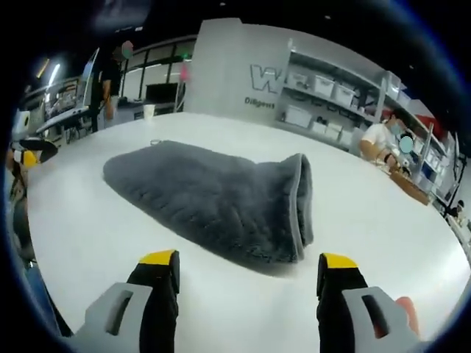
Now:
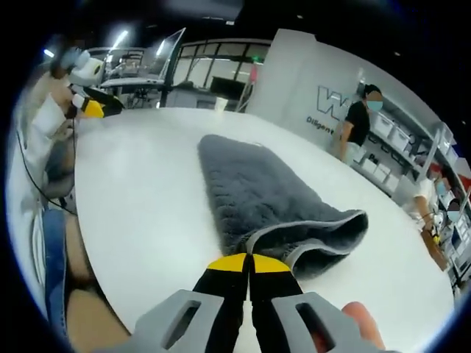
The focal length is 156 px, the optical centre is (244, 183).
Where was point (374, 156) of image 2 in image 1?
[321, 118]
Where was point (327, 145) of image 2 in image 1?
[271, 119]
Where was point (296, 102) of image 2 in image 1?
[232, 87]
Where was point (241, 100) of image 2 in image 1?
[177, 100]
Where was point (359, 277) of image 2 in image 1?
[316, 247]
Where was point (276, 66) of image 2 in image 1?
[205, 58]
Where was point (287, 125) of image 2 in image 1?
[227, 112]
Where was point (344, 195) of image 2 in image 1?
hidden
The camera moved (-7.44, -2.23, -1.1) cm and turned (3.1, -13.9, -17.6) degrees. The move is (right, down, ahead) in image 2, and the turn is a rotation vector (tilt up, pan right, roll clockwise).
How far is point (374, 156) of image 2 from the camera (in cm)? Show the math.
Same point in image 1: (321, 118)
Lens distortion: too large to triangulate
Depth ≈ 192.7 cm
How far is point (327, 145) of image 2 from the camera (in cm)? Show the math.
Same point in image 1: (271, 119)
Lens distortion: too large to triangulate
Depth ≈ 235.2 cm
